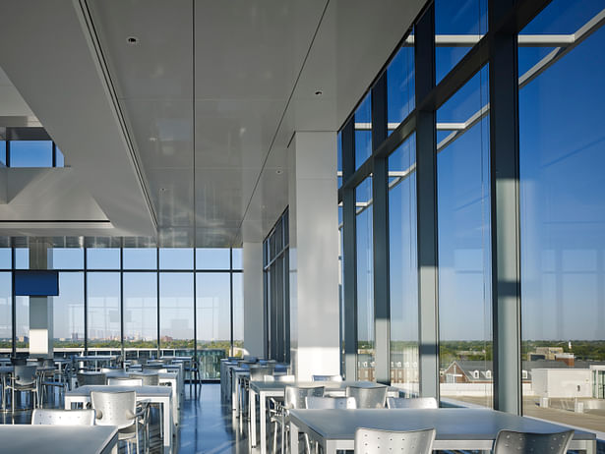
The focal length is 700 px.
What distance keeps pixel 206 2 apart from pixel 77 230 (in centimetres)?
918

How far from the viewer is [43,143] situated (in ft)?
53.3

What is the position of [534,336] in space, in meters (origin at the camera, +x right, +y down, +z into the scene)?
(1.38, 0.65, 4.13)

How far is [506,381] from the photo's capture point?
4312 millimetres

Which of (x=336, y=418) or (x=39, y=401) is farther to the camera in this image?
(x=39, y=401)

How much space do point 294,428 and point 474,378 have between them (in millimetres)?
1376

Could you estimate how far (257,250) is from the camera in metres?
18.9

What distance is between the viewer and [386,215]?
7.48 m

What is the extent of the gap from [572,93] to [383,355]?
4387 millimetres

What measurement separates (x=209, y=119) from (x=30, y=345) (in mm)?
12295

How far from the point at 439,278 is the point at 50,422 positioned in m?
3.24

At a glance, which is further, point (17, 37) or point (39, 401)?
point (39, 401)

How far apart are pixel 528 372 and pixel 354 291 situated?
186 inches

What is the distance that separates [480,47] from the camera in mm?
4723

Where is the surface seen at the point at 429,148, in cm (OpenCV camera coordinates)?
(111, -68, 607)

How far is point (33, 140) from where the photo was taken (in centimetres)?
1488

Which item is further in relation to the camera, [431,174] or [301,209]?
[301,209]

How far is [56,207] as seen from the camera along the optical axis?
12438mm

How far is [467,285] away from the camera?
5215 millimetres

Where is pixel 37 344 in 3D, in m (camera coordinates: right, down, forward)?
(-6.81, 3.03, 17.91)

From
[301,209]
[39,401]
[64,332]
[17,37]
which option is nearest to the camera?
[17,37]

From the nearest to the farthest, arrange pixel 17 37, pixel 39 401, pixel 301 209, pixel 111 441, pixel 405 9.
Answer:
pixel 111 441 → pixel 17 37 → pixel 405 9 → pixel 301 209 → pixel 39 401

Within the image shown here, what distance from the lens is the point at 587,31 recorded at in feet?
11.9
